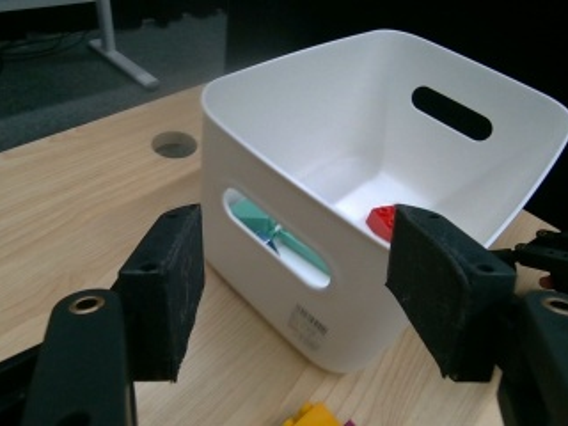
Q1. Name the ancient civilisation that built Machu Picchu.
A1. The Inca civilisation built Machu Picchu.

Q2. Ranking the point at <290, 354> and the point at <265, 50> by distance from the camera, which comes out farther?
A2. Probably the point at <265, 50>.

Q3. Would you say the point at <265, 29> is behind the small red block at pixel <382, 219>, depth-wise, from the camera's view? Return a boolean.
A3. true

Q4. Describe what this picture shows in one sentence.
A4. A pair of dark gripper fingers is positioned in front of a white container with a few colourful items in it, on a light wooden table.

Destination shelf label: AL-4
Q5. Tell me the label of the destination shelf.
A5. AL-4

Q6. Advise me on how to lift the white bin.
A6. Hold it by the handle holes and keep it level.

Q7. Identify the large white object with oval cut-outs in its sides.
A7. It is an open storage bin with handle holes.

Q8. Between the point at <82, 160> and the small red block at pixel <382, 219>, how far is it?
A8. Close to 30.2 centimetres.

